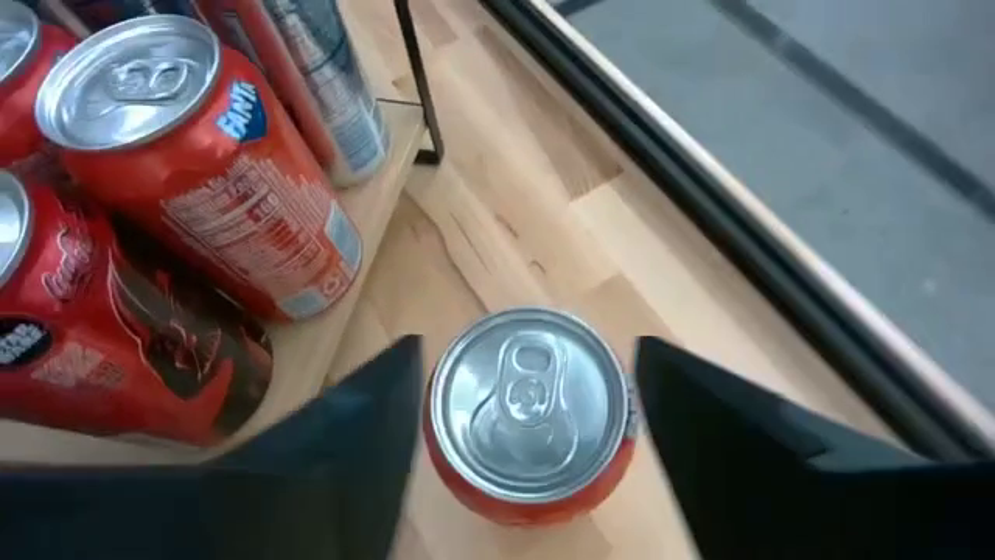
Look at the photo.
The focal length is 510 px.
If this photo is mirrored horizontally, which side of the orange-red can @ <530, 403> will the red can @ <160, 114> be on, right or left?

Right

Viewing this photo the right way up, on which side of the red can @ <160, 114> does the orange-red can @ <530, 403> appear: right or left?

Right

